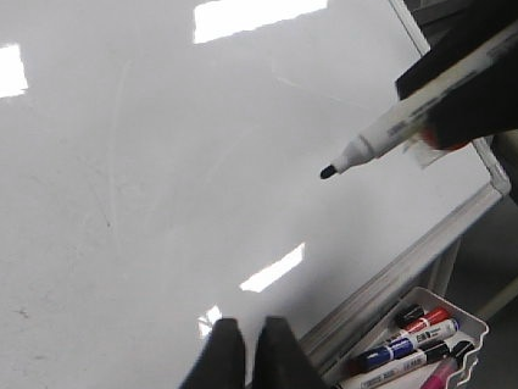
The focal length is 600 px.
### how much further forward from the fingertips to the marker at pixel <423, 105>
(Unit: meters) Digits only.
0.157

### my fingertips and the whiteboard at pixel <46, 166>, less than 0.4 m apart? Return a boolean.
true

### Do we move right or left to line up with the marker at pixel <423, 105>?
right

